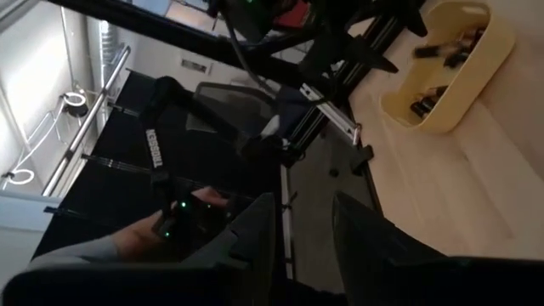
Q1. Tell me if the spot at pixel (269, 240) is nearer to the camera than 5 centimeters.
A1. no

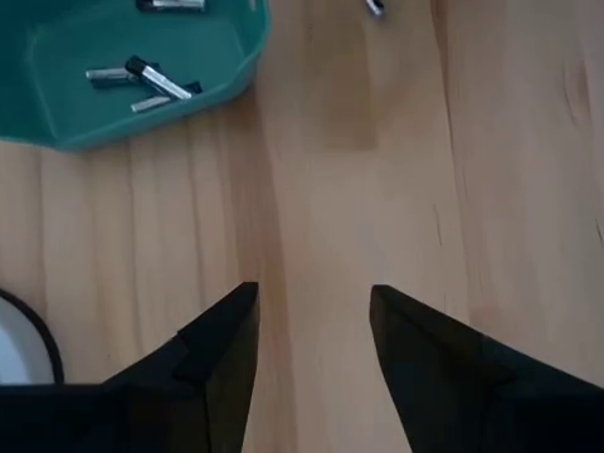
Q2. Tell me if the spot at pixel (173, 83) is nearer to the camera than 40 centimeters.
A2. yes

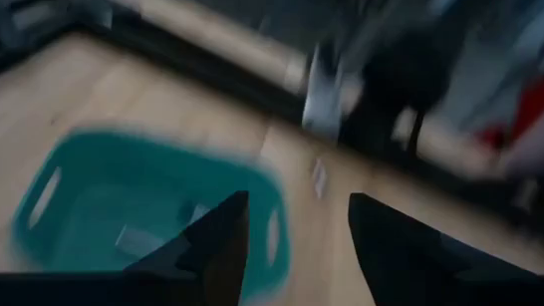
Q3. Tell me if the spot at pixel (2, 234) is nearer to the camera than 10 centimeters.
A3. no

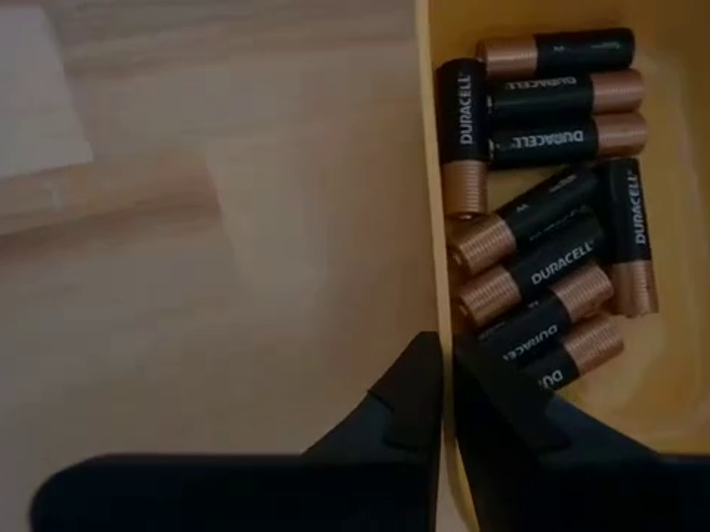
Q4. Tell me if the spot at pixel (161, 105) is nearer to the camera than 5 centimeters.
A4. no

